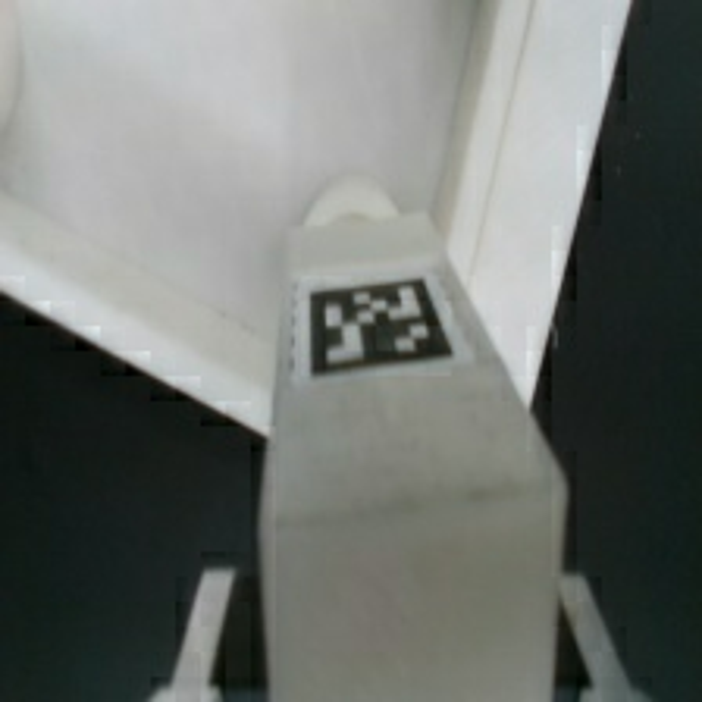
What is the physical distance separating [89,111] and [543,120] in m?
0.123

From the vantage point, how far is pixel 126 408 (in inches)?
6.09

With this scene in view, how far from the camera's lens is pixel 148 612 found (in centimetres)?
16.4

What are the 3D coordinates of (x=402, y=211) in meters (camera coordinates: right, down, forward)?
(0.014, -0.022, 0.145)

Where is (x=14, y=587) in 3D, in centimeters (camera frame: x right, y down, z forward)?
(-11.3, 4.5, 16.4)

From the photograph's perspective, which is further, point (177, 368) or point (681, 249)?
point (681, 249)

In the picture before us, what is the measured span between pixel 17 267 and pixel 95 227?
26mm

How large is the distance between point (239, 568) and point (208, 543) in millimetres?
11

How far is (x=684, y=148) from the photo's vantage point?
14.3cm

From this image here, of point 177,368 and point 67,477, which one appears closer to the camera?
point 177,368

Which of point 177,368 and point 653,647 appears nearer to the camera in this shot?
point 177,368

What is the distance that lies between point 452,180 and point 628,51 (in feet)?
0.190

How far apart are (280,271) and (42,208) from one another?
70mm

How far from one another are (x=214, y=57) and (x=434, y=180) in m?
0.065

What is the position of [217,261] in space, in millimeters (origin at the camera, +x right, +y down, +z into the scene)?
(-41, -14, 148)

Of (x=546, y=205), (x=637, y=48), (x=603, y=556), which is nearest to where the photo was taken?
(x=546, y=205)

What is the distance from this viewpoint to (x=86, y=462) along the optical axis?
0.157 metres

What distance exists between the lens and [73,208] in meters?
0.146

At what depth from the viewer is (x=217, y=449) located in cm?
15.6

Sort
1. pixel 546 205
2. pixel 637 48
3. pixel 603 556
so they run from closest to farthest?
pixel 546 205 → pixel 637 48 → pixel 603 556

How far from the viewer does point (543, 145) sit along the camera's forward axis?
0.115 meters

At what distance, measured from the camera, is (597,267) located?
148 mm

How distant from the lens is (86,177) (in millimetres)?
145
